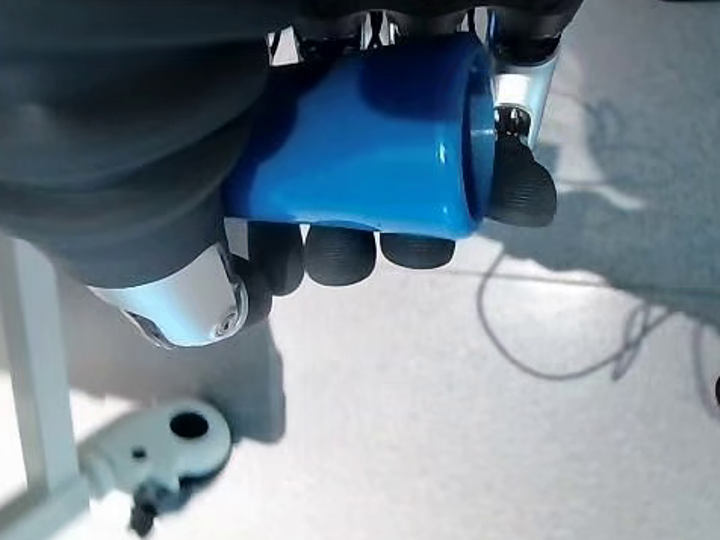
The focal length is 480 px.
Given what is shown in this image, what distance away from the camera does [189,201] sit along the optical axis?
0.068m

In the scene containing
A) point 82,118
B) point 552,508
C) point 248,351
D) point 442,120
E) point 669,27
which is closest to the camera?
point 82,118

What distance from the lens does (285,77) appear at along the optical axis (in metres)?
0.094

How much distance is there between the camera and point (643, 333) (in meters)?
0.402

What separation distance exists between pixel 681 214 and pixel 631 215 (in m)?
0.035

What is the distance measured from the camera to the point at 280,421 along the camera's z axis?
0.511 meters

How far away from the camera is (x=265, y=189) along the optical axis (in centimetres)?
9.7

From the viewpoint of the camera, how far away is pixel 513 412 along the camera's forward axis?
438 millimetres

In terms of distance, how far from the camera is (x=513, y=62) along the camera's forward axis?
116mm

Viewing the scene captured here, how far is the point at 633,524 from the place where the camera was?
0.422 meters

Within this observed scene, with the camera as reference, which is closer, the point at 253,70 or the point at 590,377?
the point at 253,70

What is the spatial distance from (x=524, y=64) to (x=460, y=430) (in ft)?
1.303

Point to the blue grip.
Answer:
[369,135]

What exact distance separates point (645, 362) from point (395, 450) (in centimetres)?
23.8

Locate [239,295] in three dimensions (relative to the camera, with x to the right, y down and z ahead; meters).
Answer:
(-0.026, 0.006, 0.104)

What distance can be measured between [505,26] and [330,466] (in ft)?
1.561

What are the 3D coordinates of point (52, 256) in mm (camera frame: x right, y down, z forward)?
(-48, -2, 75)

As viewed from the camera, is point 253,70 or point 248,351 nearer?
point 253,70
